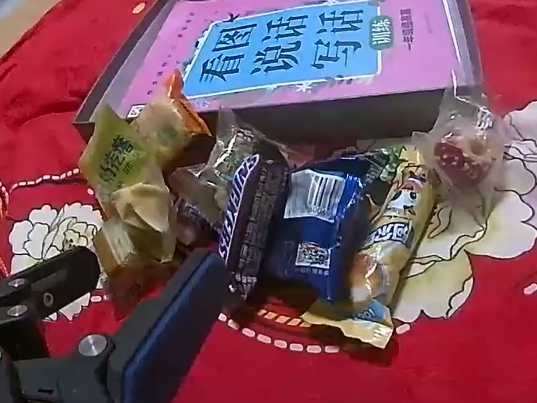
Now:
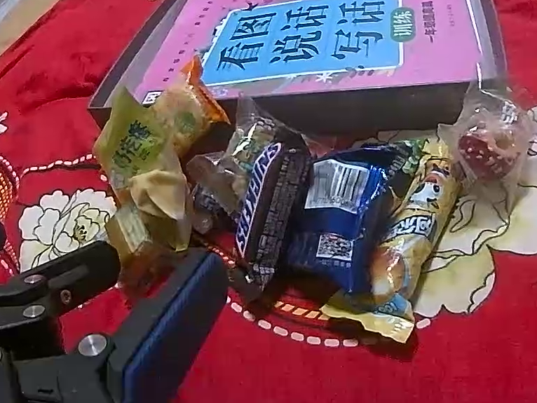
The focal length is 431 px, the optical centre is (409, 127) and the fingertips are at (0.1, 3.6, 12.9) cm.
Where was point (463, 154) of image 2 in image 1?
[438, 161]
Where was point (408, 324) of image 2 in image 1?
[387, 329]
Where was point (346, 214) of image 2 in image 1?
[323, 223]
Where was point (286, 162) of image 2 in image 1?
[264, 173]
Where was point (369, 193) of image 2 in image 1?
[345, 202]
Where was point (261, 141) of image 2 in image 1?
[241, 152]
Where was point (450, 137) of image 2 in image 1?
[425, 144]
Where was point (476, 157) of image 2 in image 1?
[451, 164]
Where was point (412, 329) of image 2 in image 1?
[391, 334]
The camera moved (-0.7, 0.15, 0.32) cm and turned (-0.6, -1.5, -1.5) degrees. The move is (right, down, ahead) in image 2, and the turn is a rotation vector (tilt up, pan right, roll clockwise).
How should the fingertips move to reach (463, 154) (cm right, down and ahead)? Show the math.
In image 1: (438, 161)
Lens distortion: small
With the camera's turn undone = (438, 161) rotated by (0.6, 1.5, 1.5) degrees = (448, 157)
Parallax in x = 448 - 463 = -15 px
Pixels from centre = 448 - 409 = 39 px
Depth = (focal length * move right - pixels from centre * move ahead) / parallax = (431 * (-0.7) - 39 * 0.32) / (-15) = (-301.7 - 12.48) / (-15) = -314.18 / (-15) = 20.9 cm
Right of the camera = (x - centre x) * depth / focal length = (463 - 409) * 20.9 / 431 = 2.6 cm
Down from the camera = (y - centre y) * depth / focal length = (154 - 127) * 20.9 / 431 = 1.3 cm
Offset = (right, down, depth) - fingertips = (2.6, 1.3, 20.9) - (0.1, 3.6, 12.9) = (2.5, -2.3, 8.0) cm
Between the fingers? no
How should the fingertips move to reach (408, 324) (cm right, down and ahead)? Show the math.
In image 1: (387, 329)
Lens distortion: too large to triangulate
Depth by eye ≈ 16.3 cm
Right of the camera ≈ 0.0 cm
Down from the camera ≈ 8.0 cm
Offset = (right, down, depth) - fingertips = (0.0, 8.0, 16.3) - (0.1, 3.6, 12.9) = (-0.1, 4.4, 3.4) cm
Between the fingers? no
